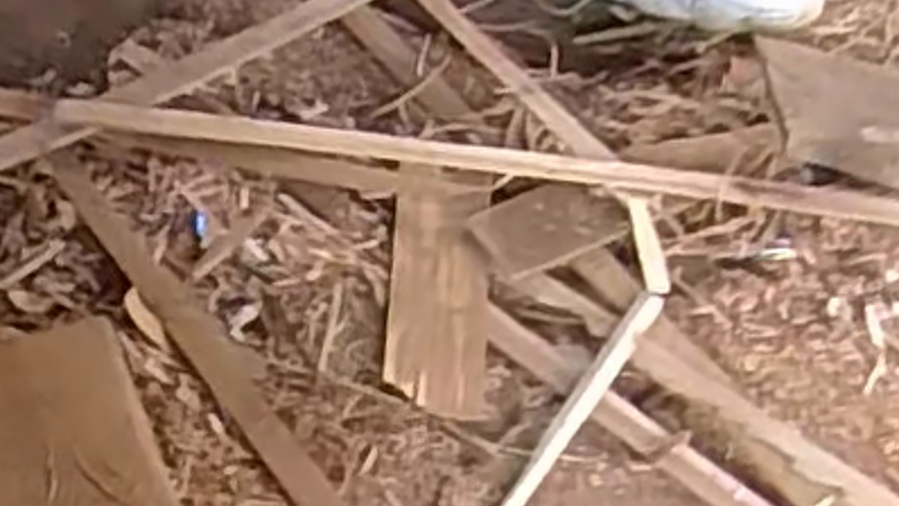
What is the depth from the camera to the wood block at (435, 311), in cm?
81.6
